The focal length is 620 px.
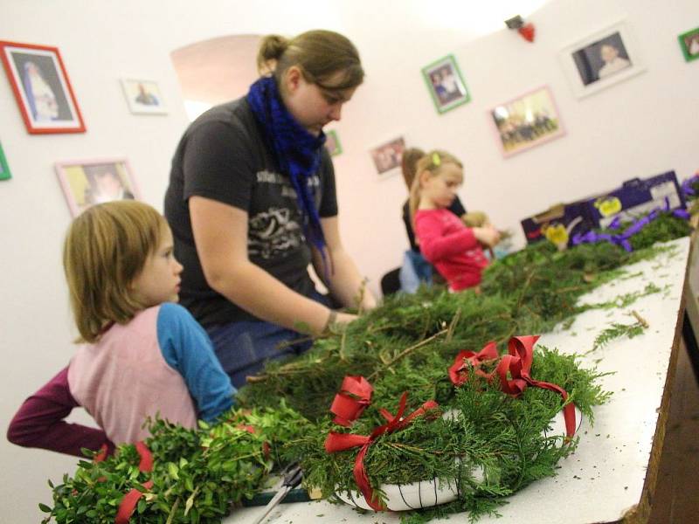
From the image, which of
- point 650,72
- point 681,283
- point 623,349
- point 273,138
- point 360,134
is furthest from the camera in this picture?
point 360,134

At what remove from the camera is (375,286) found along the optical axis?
5.86 m

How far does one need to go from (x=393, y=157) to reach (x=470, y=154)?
733 mm

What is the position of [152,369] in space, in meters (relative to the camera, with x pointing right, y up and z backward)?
(-0.38, -0.21, -1.20)

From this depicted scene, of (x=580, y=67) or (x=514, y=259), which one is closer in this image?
(x=514, y=259)

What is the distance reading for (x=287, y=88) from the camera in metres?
1.65

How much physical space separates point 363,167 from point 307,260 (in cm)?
414

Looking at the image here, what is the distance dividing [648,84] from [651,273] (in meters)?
3.65

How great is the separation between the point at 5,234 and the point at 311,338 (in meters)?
1.44

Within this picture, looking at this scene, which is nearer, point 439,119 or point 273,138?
point 273,138

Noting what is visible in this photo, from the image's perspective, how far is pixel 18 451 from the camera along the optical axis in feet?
6.55

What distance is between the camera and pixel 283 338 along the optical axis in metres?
1.55

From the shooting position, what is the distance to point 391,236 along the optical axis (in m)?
5.83

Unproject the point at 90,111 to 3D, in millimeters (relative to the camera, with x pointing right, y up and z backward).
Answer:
(-1124, 654, -2676)

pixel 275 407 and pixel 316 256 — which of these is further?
pixel 316 256

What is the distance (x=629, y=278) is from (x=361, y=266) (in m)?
4.48

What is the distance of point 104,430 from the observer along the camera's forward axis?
132 cm

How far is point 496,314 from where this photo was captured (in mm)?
1233

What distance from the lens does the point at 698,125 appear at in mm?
4445

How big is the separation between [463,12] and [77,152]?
143 inches

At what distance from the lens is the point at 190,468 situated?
785 millimetres

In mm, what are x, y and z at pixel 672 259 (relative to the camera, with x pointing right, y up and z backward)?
(852, 6, -1628)

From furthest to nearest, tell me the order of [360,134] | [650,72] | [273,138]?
[360,134] > [650,72] > [273,138]
